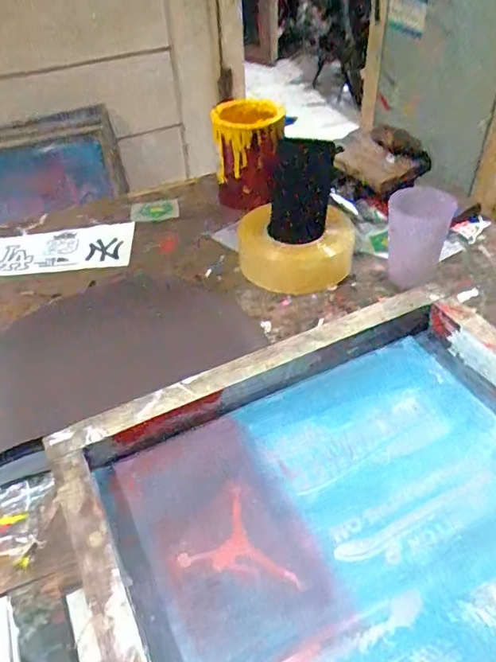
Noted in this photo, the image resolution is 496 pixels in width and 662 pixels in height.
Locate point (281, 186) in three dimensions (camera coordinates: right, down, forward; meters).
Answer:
(0.050, -0.211, 0.778)

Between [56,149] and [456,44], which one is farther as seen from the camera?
[56,149]

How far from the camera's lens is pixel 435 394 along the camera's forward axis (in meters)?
0.555

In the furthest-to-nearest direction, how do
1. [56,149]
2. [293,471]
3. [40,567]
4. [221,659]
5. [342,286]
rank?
[56,149], [342,286], [293,471], [40,567], [221,659]

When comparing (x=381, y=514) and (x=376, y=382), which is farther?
(x=376, y=382)

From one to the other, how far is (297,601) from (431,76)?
30.57 inches

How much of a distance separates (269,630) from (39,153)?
112.8 cm

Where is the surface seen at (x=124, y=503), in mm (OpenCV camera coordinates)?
(-110, 153, 471)

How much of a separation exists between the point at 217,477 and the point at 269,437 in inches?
2.55

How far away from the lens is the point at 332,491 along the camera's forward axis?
476mm

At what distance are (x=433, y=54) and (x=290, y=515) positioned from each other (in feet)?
2.327

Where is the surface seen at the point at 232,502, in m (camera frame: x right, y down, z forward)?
(-0.014, 0.152, 0.471)

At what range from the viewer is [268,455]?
502 millimetres

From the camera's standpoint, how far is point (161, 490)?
481 millimetres

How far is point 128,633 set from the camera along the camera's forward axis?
359 mm

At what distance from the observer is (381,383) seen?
1.847 ft

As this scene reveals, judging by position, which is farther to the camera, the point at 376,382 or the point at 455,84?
the point at 455,84

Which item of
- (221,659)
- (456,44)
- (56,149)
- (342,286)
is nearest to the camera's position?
(221,659)

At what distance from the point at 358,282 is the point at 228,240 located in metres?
0.195

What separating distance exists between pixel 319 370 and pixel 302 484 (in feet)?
0.448

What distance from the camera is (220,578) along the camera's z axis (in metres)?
0.426

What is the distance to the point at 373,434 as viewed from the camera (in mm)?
516

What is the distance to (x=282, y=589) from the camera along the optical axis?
1.374 ft
